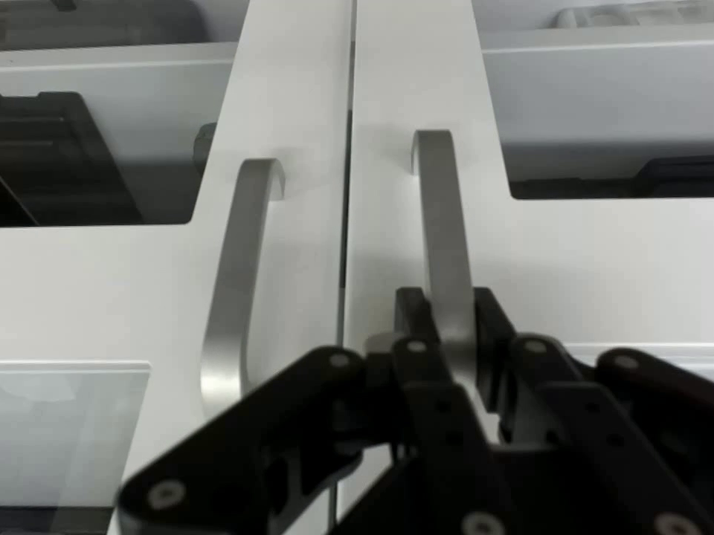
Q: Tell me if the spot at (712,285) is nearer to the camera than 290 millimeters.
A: Yes.
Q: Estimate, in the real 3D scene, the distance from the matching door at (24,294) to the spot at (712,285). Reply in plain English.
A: Measured in 3D, the distance from the matching door at (24,294) to the spot at (712,285) is 259 millimeters.
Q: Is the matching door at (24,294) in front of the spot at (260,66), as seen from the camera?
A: Yes.
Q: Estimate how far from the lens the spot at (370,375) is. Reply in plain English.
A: Along the camera's viewing axis, the spot at (370,375) is 123 millimeters out.
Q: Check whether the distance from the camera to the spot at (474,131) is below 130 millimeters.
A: No.
